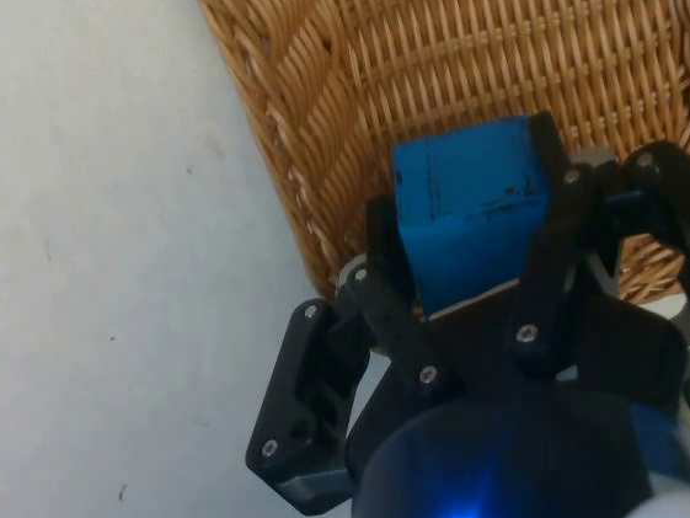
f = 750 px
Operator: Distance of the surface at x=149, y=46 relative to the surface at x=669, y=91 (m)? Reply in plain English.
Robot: The surface at x=669, y=91 and the surface at x=149, y=46 are 0.210 m apart.
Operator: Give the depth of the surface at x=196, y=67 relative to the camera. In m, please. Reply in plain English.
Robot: The camera sees the surface at x=196, y=67 at a depth of 0.312 m.
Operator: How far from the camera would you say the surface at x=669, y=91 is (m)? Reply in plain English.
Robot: Measured from the camera, the surface at x=669, y=91 is 0.305 m away.
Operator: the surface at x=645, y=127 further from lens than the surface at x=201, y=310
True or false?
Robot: false
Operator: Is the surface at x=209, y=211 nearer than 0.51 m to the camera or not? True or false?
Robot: true
